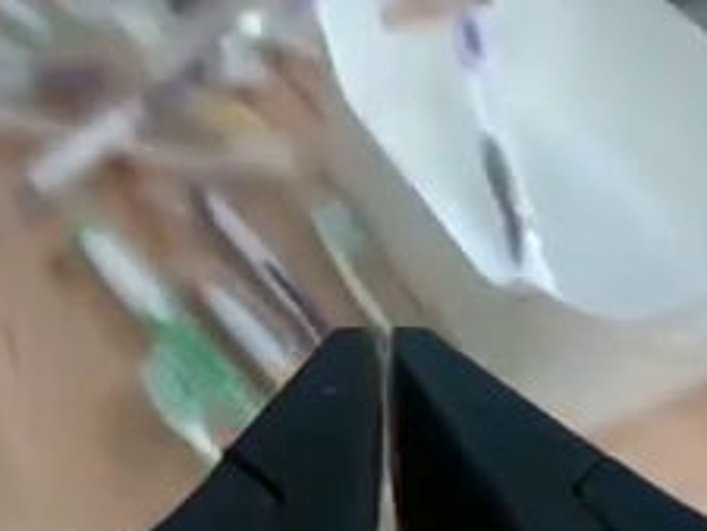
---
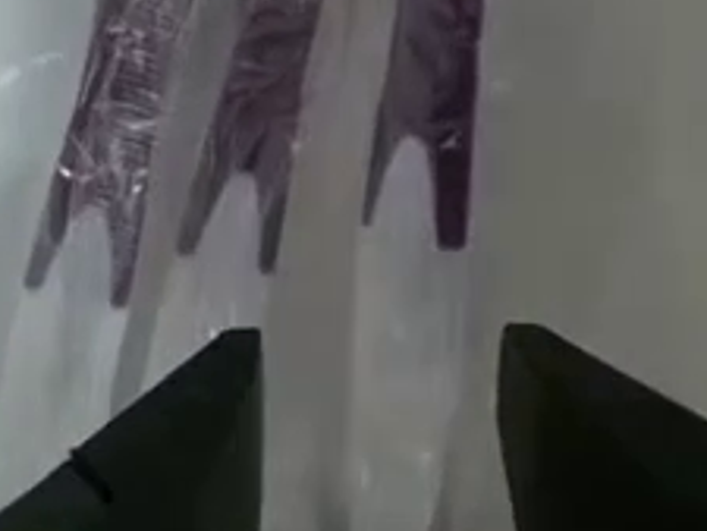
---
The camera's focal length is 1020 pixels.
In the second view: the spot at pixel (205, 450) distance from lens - 3 inches
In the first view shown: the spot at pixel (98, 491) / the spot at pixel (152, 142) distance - 7 inches
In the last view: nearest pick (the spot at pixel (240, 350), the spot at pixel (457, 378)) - the spot at pixel (240, 350)
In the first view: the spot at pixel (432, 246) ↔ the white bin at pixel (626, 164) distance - 5 inches
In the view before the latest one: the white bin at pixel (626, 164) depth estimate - 18 inches
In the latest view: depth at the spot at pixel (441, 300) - 5 inches
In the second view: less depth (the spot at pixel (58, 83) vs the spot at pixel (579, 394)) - the spot at pixel (579, 394)
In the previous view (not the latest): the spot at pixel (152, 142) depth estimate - 17 inches
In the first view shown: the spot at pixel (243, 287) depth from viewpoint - 16 inches
